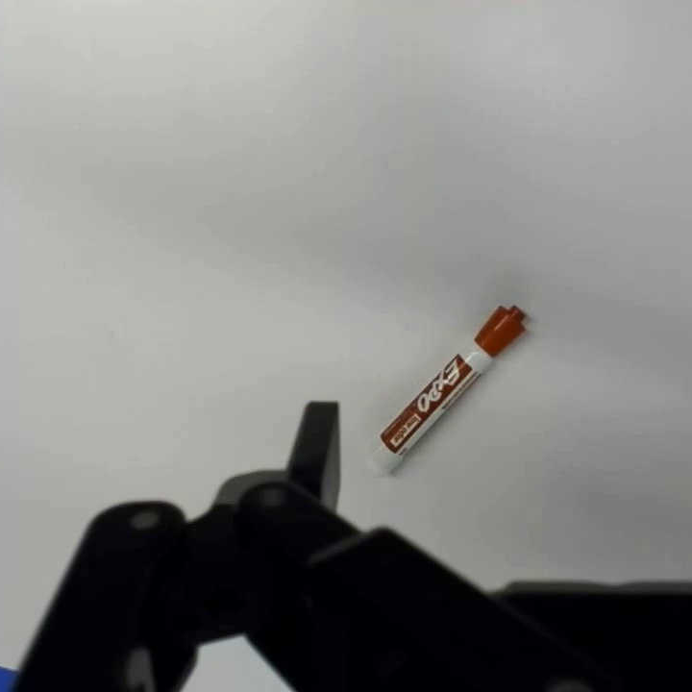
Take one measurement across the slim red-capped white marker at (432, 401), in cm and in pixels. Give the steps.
Actual span ≈ 12.1 cm
Edge pixels: (371, 467), (519, 310)
Apparent span = √((519 − 371)² + (467 − 310)²) = 216 px
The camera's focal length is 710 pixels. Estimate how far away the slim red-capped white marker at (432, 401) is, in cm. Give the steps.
Distance from the camera = focal length × actual span ÷ apparent span = 710 × 12.1 ÷ 216 = 39.8 cm
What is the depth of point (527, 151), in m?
0.37
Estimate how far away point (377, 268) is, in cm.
38.9
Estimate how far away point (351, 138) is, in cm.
37.7
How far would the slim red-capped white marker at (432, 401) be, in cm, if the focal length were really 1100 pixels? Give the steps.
Distance from the camera = focal length × actual span ÷ apparent span = 1100 × 12.1 ÷ 216 = 61.6 cm
